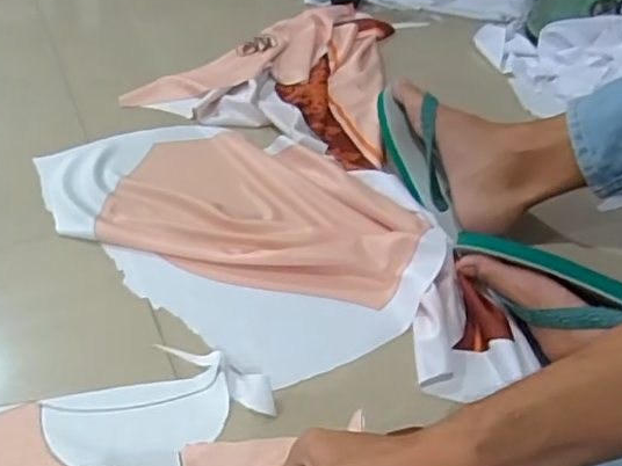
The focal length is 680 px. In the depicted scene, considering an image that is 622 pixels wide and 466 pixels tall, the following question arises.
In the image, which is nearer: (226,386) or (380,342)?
(226,386)

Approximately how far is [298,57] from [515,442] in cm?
74.7

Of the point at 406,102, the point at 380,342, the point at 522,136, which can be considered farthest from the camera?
the point at 406,102

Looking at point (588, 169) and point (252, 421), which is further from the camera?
point (588, 169)

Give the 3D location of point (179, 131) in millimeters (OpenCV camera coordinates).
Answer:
(-169, -130, 861)

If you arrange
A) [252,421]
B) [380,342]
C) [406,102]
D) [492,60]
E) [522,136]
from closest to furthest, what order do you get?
[252,421]
[380,342]
[522,136]
[406,102]
[492,60]

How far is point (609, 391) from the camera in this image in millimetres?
384

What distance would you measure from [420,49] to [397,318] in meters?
0.64

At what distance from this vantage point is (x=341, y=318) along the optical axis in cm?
63.4

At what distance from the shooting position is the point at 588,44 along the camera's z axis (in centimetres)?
106.4

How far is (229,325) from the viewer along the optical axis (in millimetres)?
617

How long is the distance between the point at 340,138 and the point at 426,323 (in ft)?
1.09

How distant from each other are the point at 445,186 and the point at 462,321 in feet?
0.61

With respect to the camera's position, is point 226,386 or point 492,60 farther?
point 492,60

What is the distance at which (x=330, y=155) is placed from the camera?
80.3cm

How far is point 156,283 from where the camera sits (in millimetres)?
649

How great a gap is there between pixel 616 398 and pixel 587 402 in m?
0.01

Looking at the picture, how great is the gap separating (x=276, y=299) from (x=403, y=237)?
0.14 metres

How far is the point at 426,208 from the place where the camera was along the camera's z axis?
28.87 inches

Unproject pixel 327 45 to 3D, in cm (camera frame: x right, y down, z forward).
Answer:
(2.6, -29.4, 105.4)

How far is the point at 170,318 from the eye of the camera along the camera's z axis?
620 mm

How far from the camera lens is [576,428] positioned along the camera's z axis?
0.39 m

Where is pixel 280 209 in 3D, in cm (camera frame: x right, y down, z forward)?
(-3.3, -2.6, 72.8)
